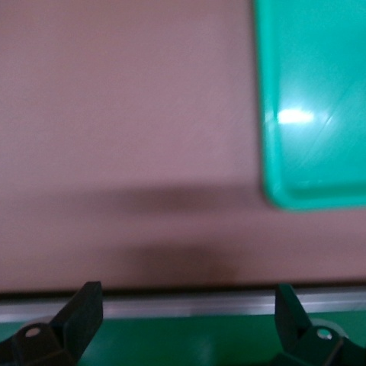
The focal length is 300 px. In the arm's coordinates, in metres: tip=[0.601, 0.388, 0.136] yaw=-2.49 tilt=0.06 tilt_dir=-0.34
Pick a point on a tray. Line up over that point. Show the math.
Tray: at (323, 152)
Going straight down, the gripper lands at: (203, 233)
Gap right in the picture ~ 0.120 m
Gap up in the picture ~ 0.081 m
Picture right, in the arm's axes = (cos(yaw), sin(yaw)) = (cos(-2.49), sin(-2.49)) = (-0.795, -0.606)
Picture up, in the arm's axes = (-sin(yaw), cos(yaw)) = (0.606, -0.795)
Move = gap right * picture right + gap up * picture up = 0.120 * (-0.795, -0.606) + 0.081 * (0.606, -0.795) = (-0.046, -0.137) m
Goal = tip + move = (0.601, 0.388) + (-0.046, -0.137) = (0.555, 0.251) m
Length of the move = sqrt((-0.046)**2 + (-0.137)**2) = 0.145 m
Already lined up (within 0.02 m)? 0.145 >= 0.02, so no
